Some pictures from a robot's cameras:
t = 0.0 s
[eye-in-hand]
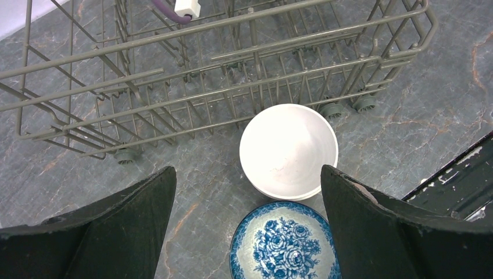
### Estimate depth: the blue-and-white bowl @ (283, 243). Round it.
I'd estimate 31 centimeters.

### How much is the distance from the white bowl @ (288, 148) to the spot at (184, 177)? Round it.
roughly 18 centimeters

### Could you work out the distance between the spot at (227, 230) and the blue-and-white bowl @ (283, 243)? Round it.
The distance is about 10 centimeters.

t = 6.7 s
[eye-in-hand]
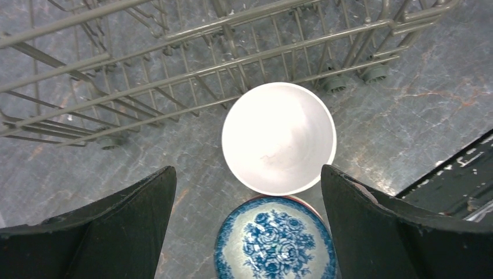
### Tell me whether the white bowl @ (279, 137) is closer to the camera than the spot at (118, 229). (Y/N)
N.

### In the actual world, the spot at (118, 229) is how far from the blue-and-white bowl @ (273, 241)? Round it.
Looks like 23 centimeters.

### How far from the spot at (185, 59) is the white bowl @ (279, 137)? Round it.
Looks like 21 centimeters.

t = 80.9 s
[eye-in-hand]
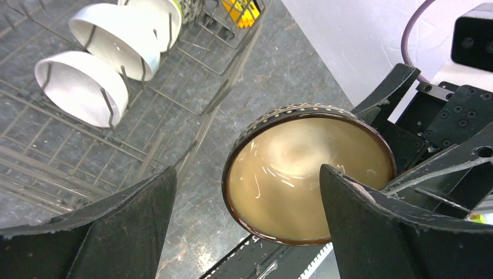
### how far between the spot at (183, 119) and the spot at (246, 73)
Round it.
20 centimeters or so.

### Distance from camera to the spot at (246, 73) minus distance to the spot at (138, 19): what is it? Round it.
It's 25 centimeters farther away.

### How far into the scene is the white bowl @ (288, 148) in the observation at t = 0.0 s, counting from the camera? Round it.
I'd say 33 centimeters.

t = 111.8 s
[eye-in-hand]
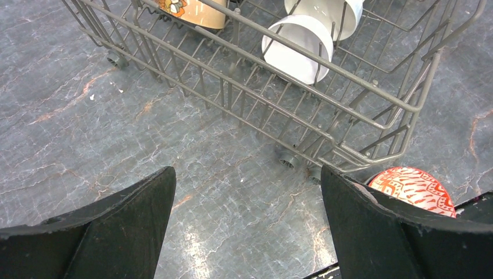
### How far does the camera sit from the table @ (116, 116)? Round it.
41 centimeters, roughly.

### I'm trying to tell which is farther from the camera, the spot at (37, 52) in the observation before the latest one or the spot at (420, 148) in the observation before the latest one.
The spot at (37, 52) in the observation before the latest one is the farther one.

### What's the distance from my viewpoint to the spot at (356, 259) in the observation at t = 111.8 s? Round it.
The spot at (356, 259) in the observation at t = 111.8 s sits about 10 centimeters away.

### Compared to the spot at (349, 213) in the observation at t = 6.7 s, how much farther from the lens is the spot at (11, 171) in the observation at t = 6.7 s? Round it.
31 centimeters behind.

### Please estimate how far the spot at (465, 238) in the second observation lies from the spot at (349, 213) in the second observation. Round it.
Roughly 6 centimeters in a straight line.

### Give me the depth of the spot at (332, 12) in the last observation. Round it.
Estimated at 37 centimeters.

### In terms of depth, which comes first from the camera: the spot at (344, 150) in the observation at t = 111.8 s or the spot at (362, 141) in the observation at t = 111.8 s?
That would be the spot at (344, 150) in the observation at t = 111.8 s.

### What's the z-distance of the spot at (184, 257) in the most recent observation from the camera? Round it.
Depth: 35 centimeters.

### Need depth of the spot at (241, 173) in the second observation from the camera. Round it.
Depth: 25 centimeters.

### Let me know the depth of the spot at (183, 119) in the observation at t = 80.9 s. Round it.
47 centimeters or so.

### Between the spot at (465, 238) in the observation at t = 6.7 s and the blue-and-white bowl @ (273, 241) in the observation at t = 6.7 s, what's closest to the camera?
The closer one is the spot at (465, 238) in the observation at t = 6.7 s.

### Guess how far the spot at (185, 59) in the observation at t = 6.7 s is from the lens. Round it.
I'd estimate 39 centimeters.

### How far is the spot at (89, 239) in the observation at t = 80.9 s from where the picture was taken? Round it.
Its depth is about 7 centimeters.

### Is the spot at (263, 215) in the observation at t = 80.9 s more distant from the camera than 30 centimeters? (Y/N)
N.

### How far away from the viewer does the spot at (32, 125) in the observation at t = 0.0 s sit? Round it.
46 centimeters, roughly.

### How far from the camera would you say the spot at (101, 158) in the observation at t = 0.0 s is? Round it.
42 centimeters, roughly.

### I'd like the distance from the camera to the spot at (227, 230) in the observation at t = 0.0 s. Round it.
37 centimeters or so.

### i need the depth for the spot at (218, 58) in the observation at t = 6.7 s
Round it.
I'd say 38 centimeters.

